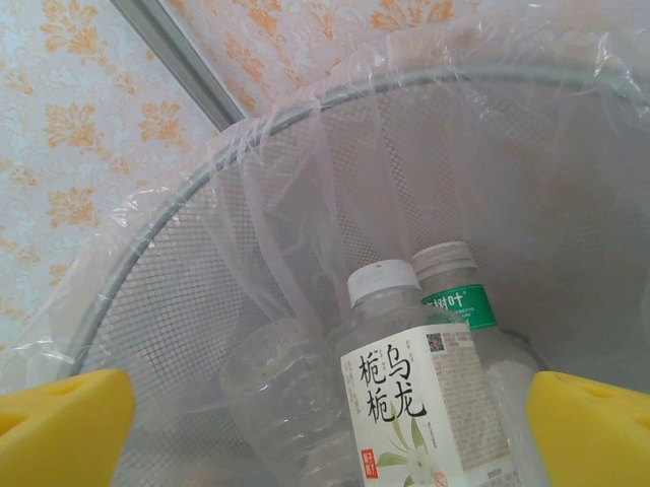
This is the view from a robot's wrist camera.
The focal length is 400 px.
Prompt: If the robot was trying to centre the green-label bottle at (459, 302), did its aim overshoot to the left?
Response: yes

Prompt: Would pulling the green-label bottle at (459, 302) to the right bring it closer to the centre of the photo?
Response: no

